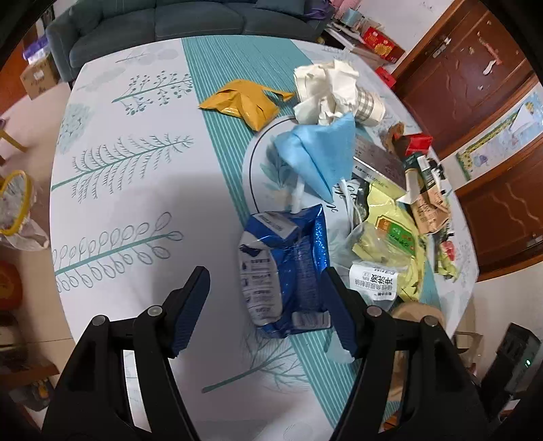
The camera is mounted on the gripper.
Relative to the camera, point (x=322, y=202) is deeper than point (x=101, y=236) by 7.0 cm.
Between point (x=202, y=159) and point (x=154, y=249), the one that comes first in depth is point (x=154, y=249).
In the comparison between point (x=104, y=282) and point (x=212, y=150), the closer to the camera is point (x=104, y=282).
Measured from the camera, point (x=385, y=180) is 19.1 cm away.
